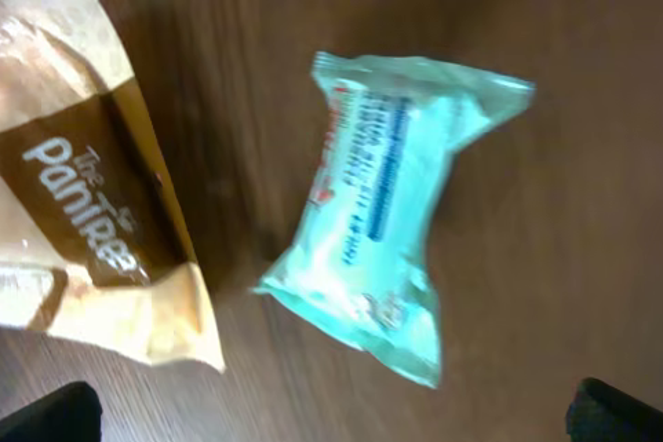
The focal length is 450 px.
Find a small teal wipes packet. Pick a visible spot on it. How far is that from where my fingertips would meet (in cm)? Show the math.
Where the fingertips would meet: pixel (346, 407), depth ≈ 9.5 cm
Small teal wipes packet: pixel (415, 105), depth ≈ 15.0 cm
Ahead = object depth - fingertip depth = 15.0 - 9.5 = 5.5 cm
Right of the fingertips ≈ 2.2 cm
Down from the fingertips ≈ -8.2 cm
Distance = √(ahead² + right² + down²) = √(5.5² + 2.2² + (-8.2)²) = 10.1 cm
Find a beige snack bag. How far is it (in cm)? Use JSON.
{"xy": [51, 252], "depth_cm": 14.5}
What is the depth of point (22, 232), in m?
0.14
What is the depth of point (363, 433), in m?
0.24
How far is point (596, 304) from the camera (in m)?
0.24
